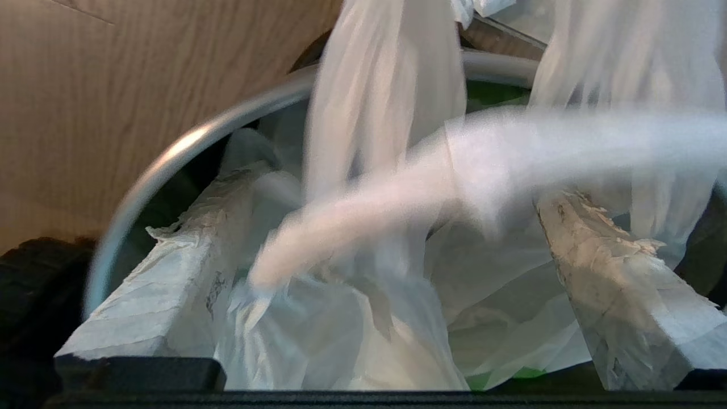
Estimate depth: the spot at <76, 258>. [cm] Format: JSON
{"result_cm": 39.2}
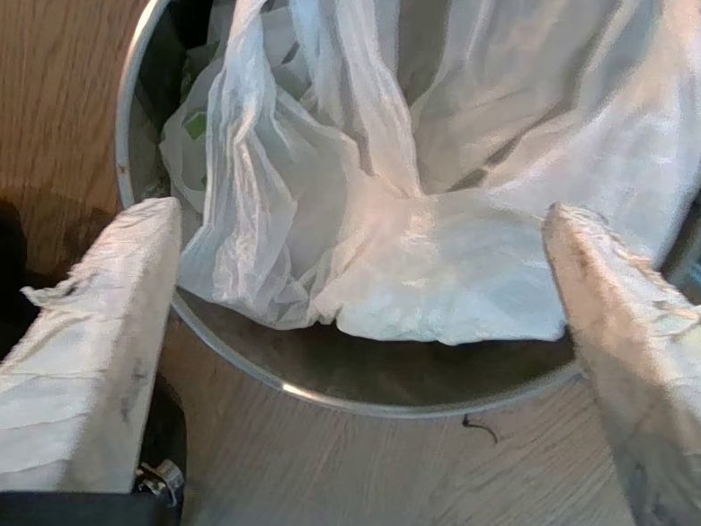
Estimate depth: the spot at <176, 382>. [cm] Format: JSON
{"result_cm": 63.2}
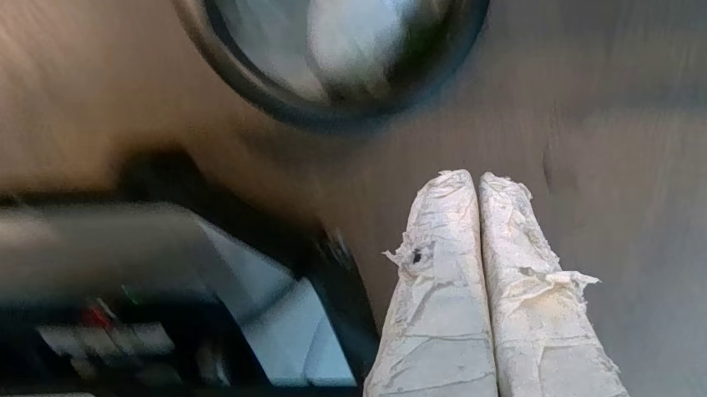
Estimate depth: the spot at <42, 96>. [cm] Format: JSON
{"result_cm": 77.3}
